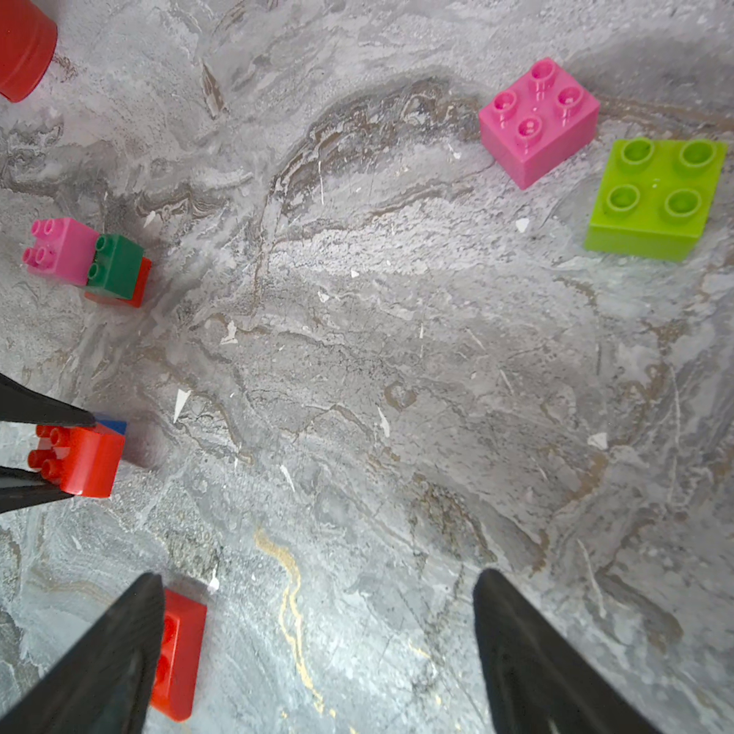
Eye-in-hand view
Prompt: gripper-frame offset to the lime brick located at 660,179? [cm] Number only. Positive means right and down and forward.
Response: [11.6, -7.7, 9.1]

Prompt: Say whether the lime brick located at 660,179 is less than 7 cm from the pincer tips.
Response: no

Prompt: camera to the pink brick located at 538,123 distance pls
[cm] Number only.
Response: 16.0

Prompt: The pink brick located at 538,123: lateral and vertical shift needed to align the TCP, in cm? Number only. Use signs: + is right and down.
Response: [8.3, -9.4]

